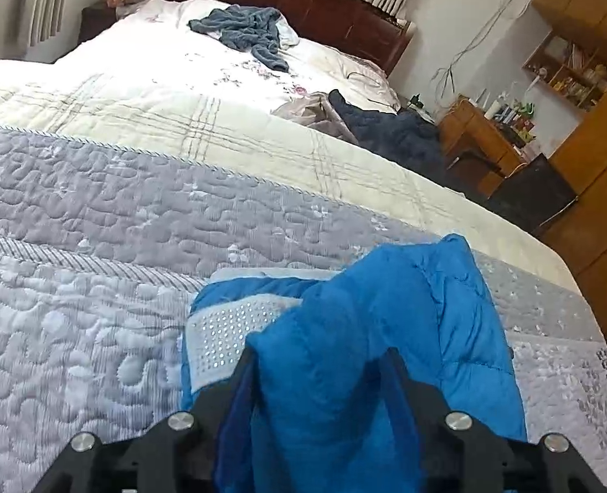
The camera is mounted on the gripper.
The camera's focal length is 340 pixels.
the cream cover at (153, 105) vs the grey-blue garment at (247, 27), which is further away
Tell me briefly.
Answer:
I'd go with the grey-blue garment.
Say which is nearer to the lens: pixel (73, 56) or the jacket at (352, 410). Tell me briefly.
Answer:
Going with the jacket at (352, 410).
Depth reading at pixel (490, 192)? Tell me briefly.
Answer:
Maybe 80.5 inches.
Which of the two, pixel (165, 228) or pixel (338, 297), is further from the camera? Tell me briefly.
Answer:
Pixel (165, 228) is more distant.
